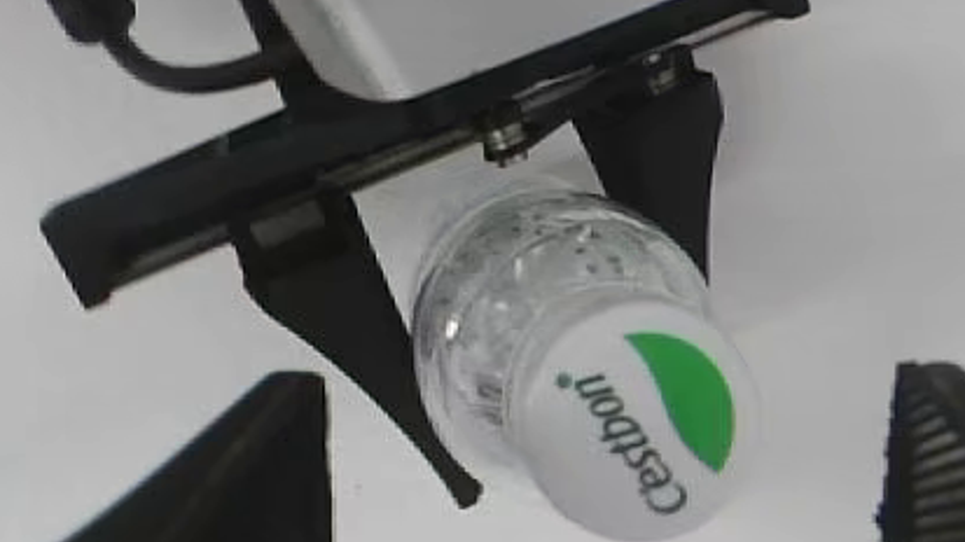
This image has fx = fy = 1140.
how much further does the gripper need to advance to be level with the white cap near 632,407 17 millimeters.
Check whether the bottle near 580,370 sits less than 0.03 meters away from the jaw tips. Yes.
